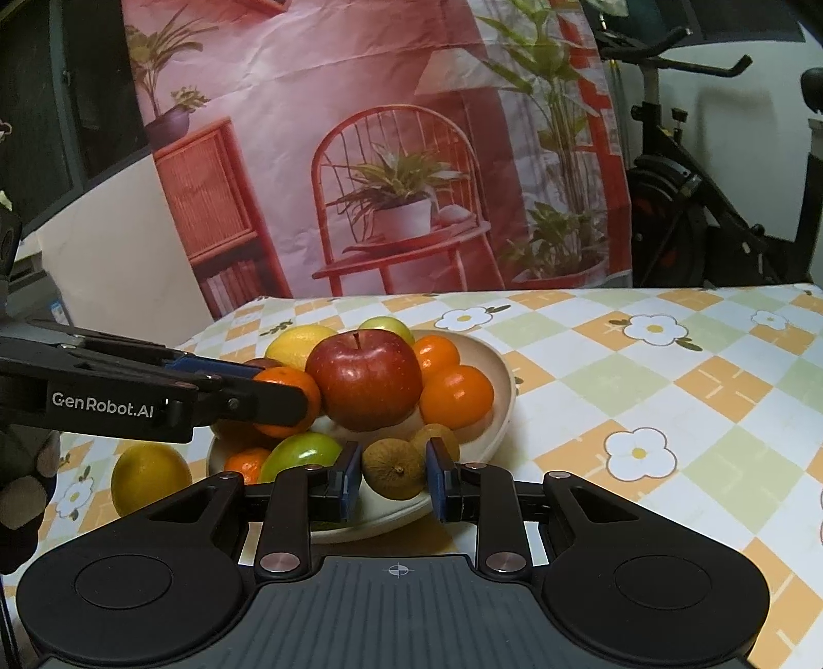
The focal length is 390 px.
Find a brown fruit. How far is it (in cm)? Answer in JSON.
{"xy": [394, 467], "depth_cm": 13.1}
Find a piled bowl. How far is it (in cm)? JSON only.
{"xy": [494, 361], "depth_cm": 23.6}
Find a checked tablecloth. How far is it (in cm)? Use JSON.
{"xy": [668, 385], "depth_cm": 19.7}
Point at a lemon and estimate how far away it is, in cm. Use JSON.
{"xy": [146, 476], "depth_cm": 18.4}
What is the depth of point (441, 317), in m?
0.385
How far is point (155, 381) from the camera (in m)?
0.103
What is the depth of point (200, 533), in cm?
6.1
